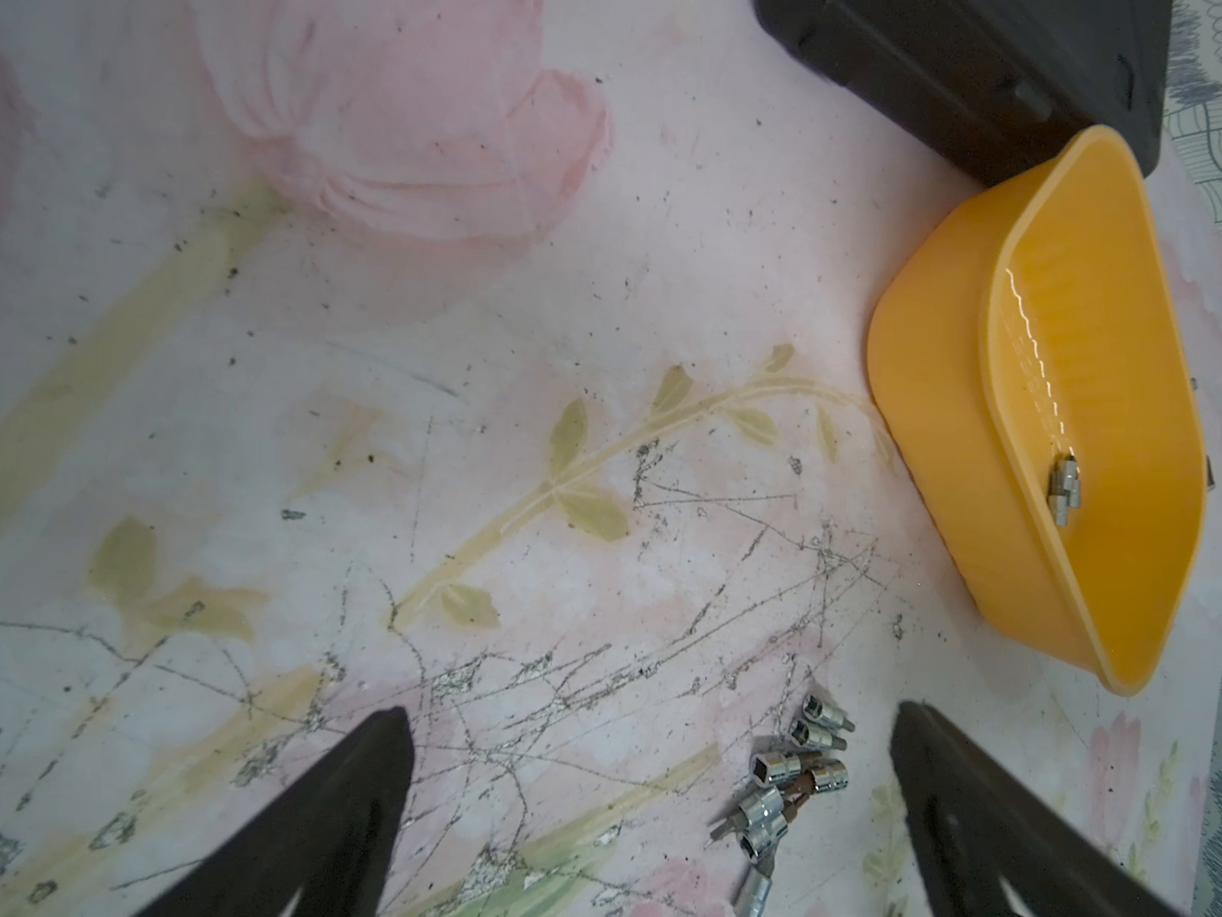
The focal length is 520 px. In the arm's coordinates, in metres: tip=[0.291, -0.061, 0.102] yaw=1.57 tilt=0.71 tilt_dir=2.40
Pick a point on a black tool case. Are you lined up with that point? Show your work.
Black tool case: pixel (994, 78)
Going straight down, the gripper lands at: (522, 619)
Gap right in the picture ≈ 0.179 m
Gap up in the picture ≈ 0.196 m
Picture right, in the arm's axes = (cos(yaw), sin(yaw)) = (cos(1.57), sin(1.57)) = (0.001, 1.000)
Picture up, in the arm's axes = (-sin(yaw), cos(yaw)) = (-1.000, 0.001)
Move = gap right · picture right + gap up · picture up = 0.179 · (0.001, 1.000) + 0.196 · (-1.000, 0.001) = (-0.196, 0.179) m
Goal = tip + move = (0.291, -0.061) + (-0.196, 0.179) = (0.095, 0.118) m
Length of the move = √((-0.196)² + 0.179²) = 0.265 m
Lined up (within 0.02 m)? 0.265 ≥ 0.02, so no
